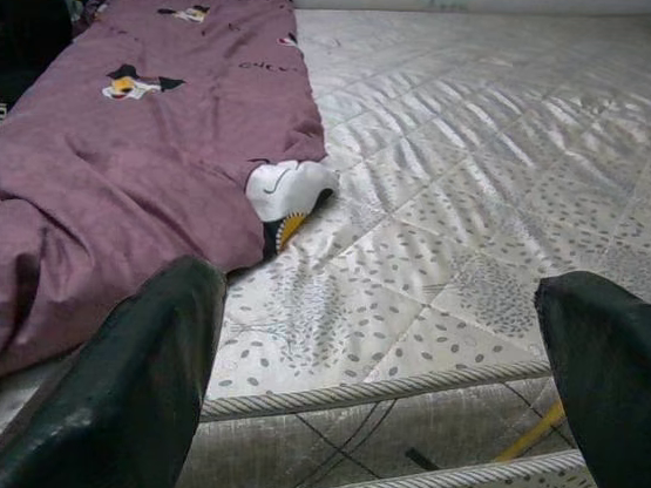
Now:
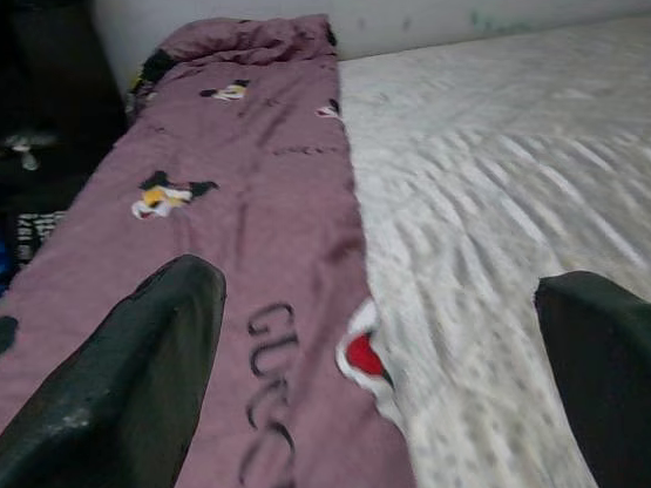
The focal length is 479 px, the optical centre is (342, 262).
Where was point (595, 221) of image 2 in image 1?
[503, 139]
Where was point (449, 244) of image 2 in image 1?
[392, 143]
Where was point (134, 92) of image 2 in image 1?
[83, 0]
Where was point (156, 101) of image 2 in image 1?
[110, 11]
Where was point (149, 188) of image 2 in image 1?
[118, 77]
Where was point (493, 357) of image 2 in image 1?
[422, 207]
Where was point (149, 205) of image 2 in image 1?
[120, 90]
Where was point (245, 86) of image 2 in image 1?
[205, 11]
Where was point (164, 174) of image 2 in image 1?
[133, 67]
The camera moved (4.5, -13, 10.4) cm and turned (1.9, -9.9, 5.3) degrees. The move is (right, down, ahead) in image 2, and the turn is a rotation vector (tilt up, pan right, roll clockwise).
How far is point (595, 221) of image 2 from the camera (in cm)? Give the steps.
Match in image 1: (503, 139)
Lens distortion: small
With the camera's turn undone = (503, 139) rotated by (-1.9, 9.9, -5.3) degrees = (587, 128)
Parallax in y = 128 - 221 = -93 px
Pixels from centre = 128 - 262 = -134 px
Depth = (focal length * move down - pixels from centre * move ahead) / parallax = (479 * (-13) - (-134) * 10.4) / (-93) = (-6227 - (-1393.6)) / (-93) = -4833.4 / (-93) = 52.0 cm
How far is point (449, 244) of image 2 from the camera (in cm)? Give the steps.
Match in image 1: (392, 143)
Lens distortion: small
With the camera's turn undone = (392, 143) rotated by (-1.9, 9.9, -5.3) degrees = (466, 148)
Parallax in y = 148 - 244 = -96 px
Pixels from centre = 148 - 262 = -114 px
Depth = (focal length * move down - pixels from centre * move ahead) / parallax = (479 * (-13) - (-114) * 10.4) / (-96) = (-6227 - (-1185.6)) / (-96) = -5041.4 / (-96) = 52.5 cm
